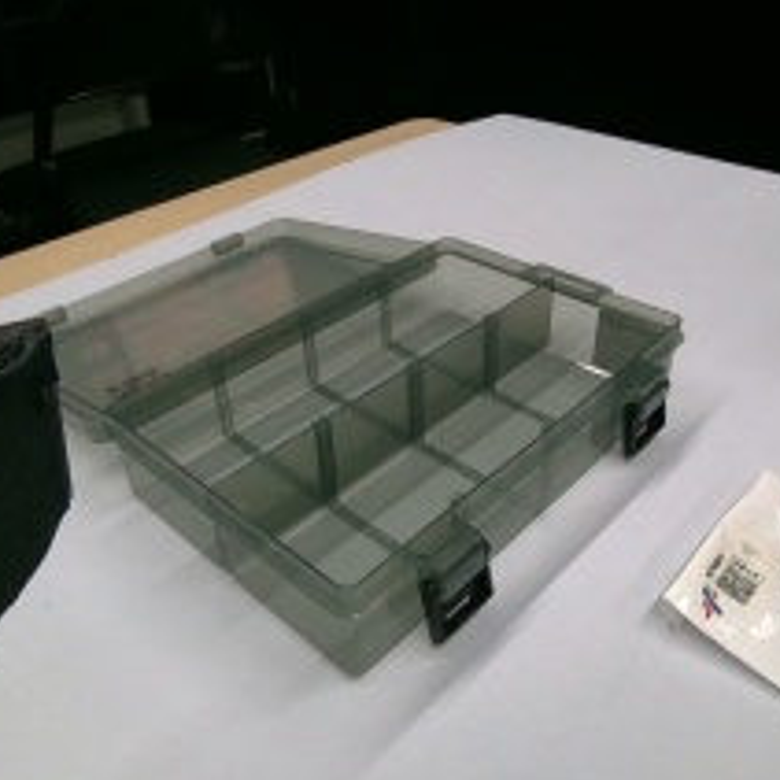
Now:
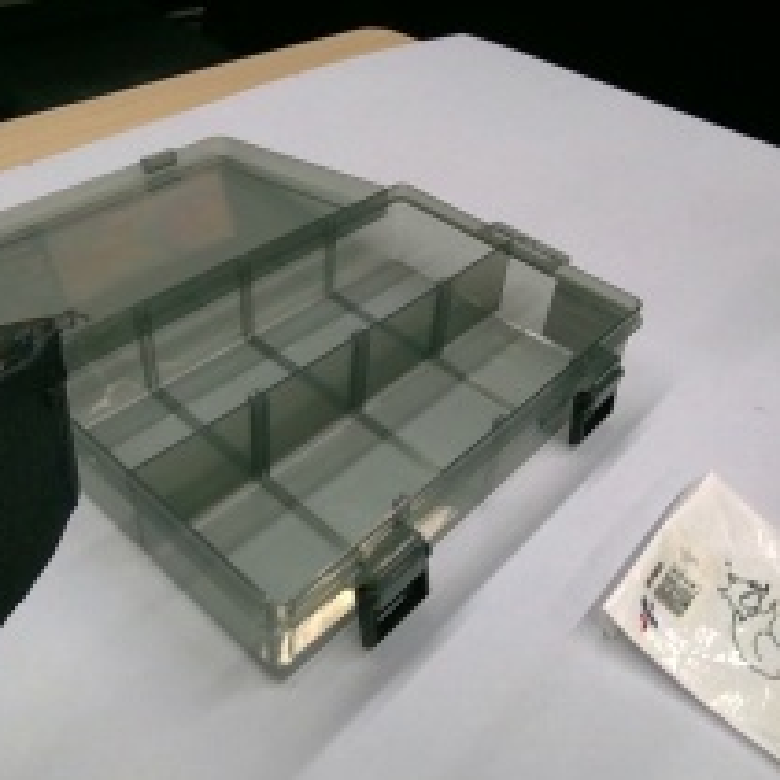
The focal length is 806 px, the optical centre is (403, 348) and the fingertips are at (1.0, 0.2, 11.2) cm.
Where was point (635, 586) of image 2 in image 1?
[696, 577]
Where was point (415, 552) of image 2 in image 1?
[475, 548]
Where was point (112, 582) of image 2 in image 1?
[197, 599]
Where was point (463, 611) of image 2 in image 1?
[529, 611]
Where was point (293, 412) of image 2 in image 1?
[359, 447]
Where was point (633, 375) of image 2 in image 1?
[683, 391]
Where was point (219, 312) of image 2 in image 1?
[287, 364]
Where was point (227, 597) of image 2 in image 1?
[305, 596]
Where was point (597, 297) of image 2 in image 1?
[637, 319]
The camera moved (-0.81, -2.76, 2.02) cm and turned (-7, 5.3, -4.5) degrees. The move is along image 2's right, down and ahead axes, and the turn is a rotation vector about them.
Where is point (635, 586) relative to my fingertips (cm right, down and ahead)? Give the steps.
Match in image 1: (696, 577)
Lens distortion: small
Without the rotation = (696, 577) rotated by (7, -5.3, 4.5) degrees = (593, 487)
Disparity in y = 487 - 586 = -99 px
Pixels from centre = 487 - 348 = 139 px
Depth = (focal length × move down - pixels from centre × move ahead) / disparity = (806 × (-2.76) - 139 × 2.02) / (-99) = (-2224.56 - 280.78) / (-99) = -2505.34 / (-99) = 25.3 cm
Right of the camera = (x - centre x) × depth / focal length = (635 - 403) × 25.3 / 806 = 7.3 cm
Down from the camera = (y - centre y) × depth / focal length = (586 - 348) × 25.3 / 806 = 7.5 cm
From the fingertips = (right, down, depth) - fingertips = (7.3, 7.5, 25.3) - (1.0, 0.2, 11.2) = (6.3, 7.3, 14.1) cm
Between the fingers? no
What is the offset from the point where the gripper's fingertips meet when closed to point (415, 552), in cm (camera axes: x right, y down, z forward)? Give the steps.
Match in image 1: (475, 548)
Lens distortion: small
Without the rotation = (475, 548) rotated by (7, -5.3, 4.5) degrees = (388, 448)
Disparity in y = 448 - 552 = -104 px
Pixels from centre = 448 - 348 = 100 px
Depth = (focal length × move down - pixels from centre × move ahead) / disparity = (806 × (-2.76) - 100 × 2.02) / (-104) = (-2224.56 - 202) / (-104) = -2426.56 / (-104) = 23.3 cm
Right of the camera = (x - centre x) × depth / focal length = (415 - 403) × 23.3 / 806 = 0.3 cm
Down from the camera = (y - centre y) × depth / focal length = (552 - 348) × 23.3 / 806 = 5.9 cm
From the fingertips = (right, down, depth) - fingertips = (0.3, 5.9, 23.3) - (1.0, 0.2, 11.2) = (-0.7, 5.7, 12.1) cm
Between the fingers? no
